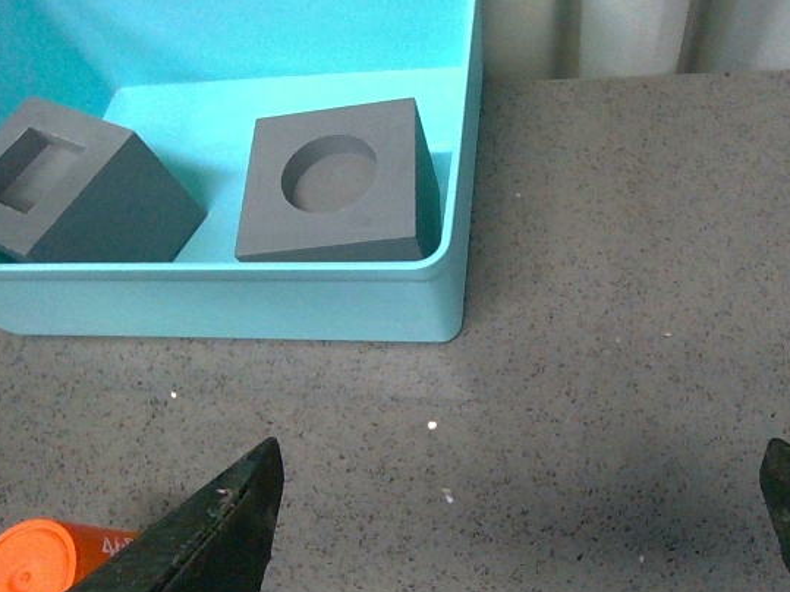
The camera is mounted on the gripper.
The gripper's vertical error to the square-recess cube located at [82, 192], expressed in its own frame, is 2.5 cm down.
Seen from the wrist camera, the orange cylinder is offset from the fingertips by 17.6 cm left.
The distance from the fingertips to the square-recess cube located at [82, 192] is 31.5 cm.
